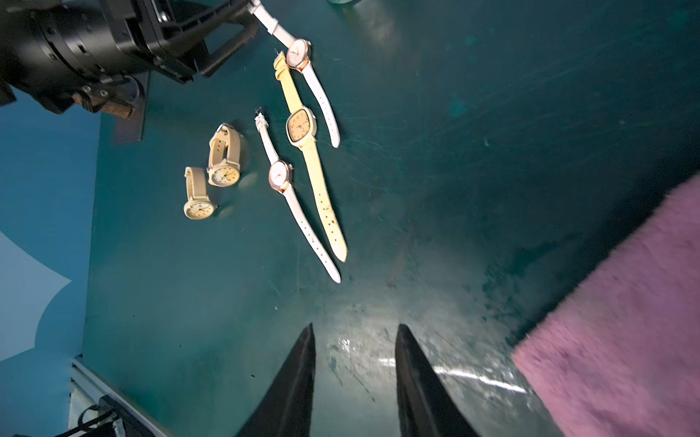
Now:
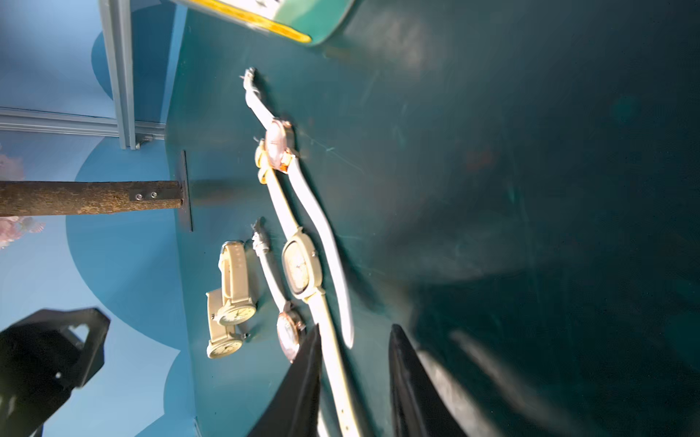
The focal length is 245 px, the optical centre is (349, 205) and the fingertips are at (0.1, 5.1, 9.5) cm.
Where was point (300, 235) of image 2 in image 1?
[306, 106]
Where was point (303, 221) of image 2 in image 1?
[308, 102]
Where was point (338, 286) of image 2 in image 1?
[332, 131]
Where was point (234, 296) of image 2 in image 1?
[229, 158]
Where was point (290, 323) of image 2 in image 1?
[284, 165]
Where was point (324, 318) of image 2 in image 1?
[313, 155]
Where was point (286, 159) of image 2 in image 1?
[303, 63]
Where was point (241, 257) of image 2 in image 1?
[236, 135]
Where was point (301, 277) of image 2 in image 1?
[300, 132]
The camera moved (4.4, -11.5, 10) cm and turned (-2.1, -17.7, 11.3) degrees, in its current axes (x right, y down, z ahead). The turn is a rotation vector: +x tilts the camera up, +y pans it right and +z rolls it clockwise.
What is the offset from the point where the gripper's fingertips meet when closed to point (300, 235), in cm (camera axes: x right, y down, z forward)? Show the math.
Same point in image 1: (306, 106)
Lens distortion: small, but non-square pixels can throw off triangulation
Depth: about 14.5 cm
Right of the camera = (x - centre x) * depth / focal length = (300 - 349) * 14.5 / 245 = -2.9 cm
Down from the camera = (y - centre y) * depth / focal length = (235 - 205) * 14.5 / 245 = 1.8 cm
From the fingertips = (right, down, depth) - fingertips = (-2.9, 1.8, 14.5) - (0.1, 5.1, 9.5) = (-3.0, -3.3, 5.0) cm
Between the fingers? no
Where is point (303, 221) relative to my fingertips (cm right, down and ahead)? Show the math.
Same point in image 1: (308, 102)
Lens distortion: small, but non-square pixels can throw off triangulation
Depth: about 15.4 cm
Right of the camera = (x - centre x) * depth / focal length = (303 - 349) * 15.4 / 245 = -2.9 cm
Down from the camera = (y - centre y) * depth / focal length = (221 - 205) * 15.4 / 245 = 1.0 cm
From the fingertips = (right, down, depth) - fingertips = (-2.9, 1.0, 15.4) - (0.1, 5.1, 9.5) = (-3.0, -4.1, 5.9) cm
Between the fingers? no
